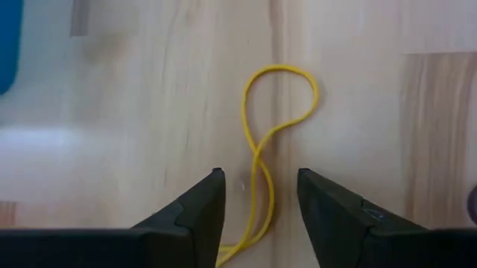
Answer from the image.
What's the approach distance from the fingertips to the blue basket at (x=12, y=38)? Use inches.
about 2.1 in
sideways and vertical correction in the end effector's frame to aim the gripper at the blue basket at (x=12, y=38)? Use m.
left: 0.143 m, up: 0.061 m
